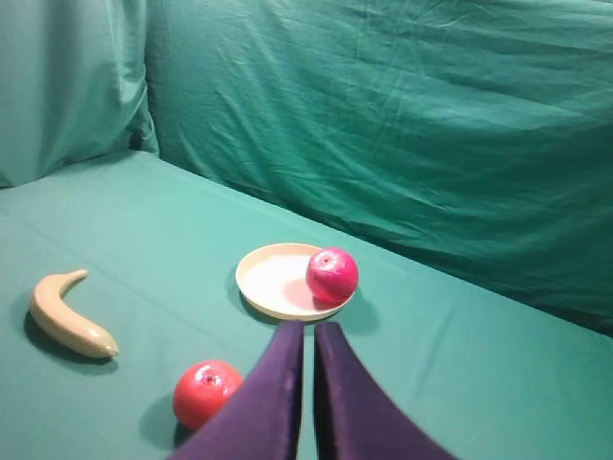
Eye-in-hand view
estimated depth of the yellow plate (centimeters): 72.9
depth order the orange-red fruit vs the banana - farther: banana
the apple width (centimeters): 7.6
the apple depth estimate (centimeters): 66.1
